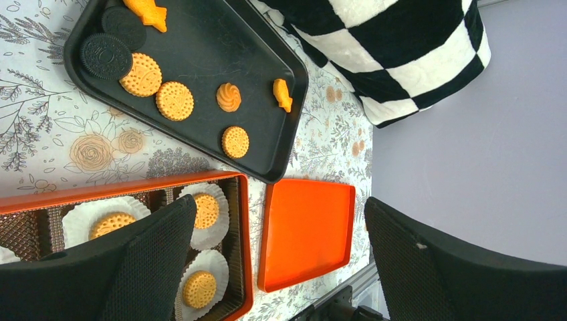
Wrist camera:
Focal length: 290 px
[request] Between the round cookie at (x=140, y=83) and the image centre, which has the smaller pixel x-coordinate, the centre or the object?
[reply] the object
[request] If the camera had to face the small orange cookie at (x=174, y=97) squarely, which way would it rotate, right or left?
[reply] left
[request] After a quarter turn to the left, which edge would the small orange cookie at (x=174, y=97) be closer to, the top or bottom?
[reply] bottom
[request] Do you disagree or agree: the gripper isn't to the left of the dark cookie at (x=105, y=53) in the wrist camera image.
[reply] agree
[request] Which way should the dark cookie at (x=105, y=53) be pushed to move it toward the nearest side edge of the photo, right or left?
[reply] left
